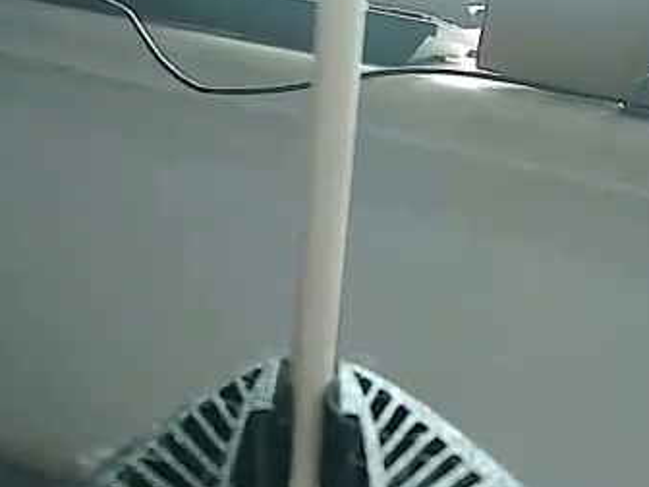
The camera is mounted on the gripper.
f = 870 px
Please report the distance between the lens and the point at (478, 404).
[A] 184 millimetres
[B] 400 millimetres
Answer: [B] 400 millimetres
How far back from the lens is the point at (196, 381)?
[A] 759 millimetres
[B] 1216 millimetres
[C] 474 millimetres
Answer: [C] 474 millimetres
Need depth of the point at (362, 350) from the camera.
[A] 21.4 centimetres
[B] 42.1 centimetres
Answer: [B] 42.1 centimetres
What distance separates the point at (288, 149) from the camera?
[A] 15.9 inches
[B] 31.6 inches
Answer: [A] 15.9 inches
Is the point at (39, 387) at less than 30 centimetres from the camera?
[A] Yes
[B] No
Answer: [B] No
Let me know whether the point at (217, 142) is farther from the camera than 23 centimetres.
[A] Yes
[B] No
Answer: [A] Yes
